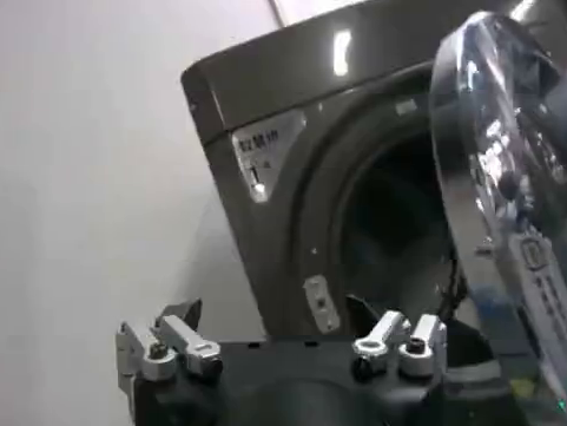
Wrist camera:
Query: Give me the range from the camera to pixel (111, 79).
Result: 56.1 inches
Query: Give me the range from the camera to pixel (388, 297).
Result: 25.3 inches
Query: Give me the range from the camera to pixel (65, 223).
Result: 52.6 inches
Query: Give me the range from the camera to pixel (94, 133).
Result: 54.7 inches
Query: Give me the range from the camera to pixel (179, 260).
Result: 53.0 inches
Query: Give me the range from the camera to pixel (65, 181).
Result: 53.4 inches
